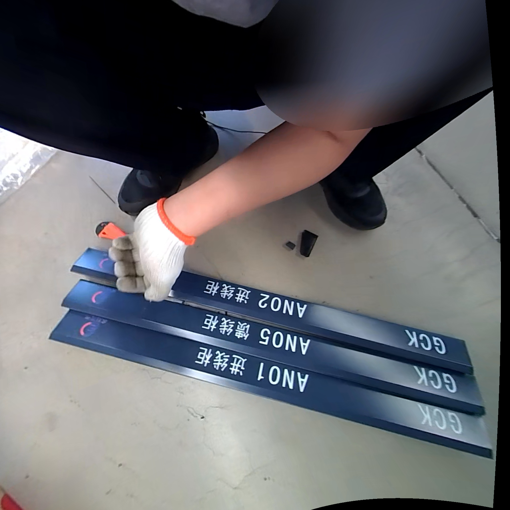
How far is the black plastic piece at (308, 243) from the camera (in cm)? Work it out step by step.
Edges: (311, 231), (301, 255)
Real span ~ 5.8 cm
Apparent span = sqrt((311 - 301)**2 + (255 - 231)**2) = 26 px
Focal length ~ 220 px
Depth = focal length * real span / apparent span = 220 * 5.8 / 26 = 49.1 cm
